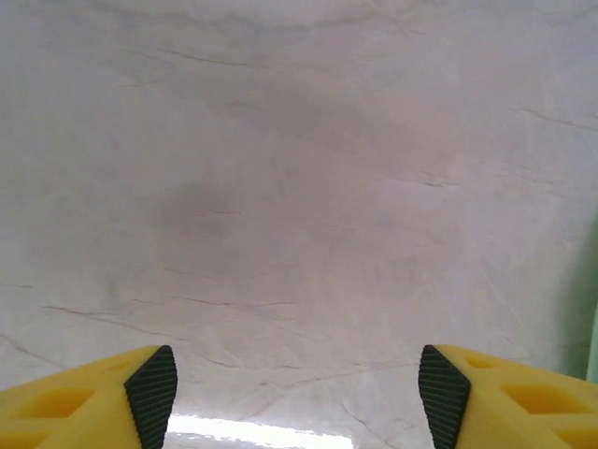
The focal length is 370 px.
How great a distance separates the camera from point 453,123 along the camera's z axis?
0.538ft

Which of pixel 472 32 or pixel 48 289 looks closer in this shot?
pixel 48 289

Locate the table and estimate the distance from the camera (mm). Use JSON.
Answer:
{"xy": [281, 187], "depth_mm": 144}

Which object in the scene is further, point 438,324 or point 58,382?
point 438,324

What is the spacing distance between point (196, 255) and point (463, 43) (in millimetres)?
149

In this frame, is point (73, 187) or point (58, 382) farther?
point (73, 187)

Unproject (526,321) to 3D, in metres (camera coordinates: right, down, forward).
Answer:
(0.115, 0.047, 0.179)

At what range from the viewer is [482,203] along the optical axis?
17.0cm

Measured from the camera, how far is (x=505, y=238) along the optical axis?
174 mm

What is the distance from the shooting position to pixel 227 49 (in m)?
0.137

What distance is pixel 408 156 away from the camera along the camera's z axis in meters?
0.159

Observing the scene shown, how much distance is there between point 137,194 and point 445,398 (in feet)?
0.372

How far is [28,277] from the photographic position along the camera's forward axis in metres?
0.122

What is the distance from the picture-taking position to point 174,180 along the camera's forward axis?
13.3cm

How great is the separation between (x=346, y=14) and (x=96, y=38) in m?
0.095

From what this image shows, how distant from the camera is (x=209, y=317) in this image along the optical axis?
0.138m

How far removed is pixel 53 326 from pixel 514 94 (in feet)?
0.710

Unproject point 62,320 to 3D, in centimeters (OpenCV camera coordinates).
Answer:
(-8.0, 3.2, 12.5)
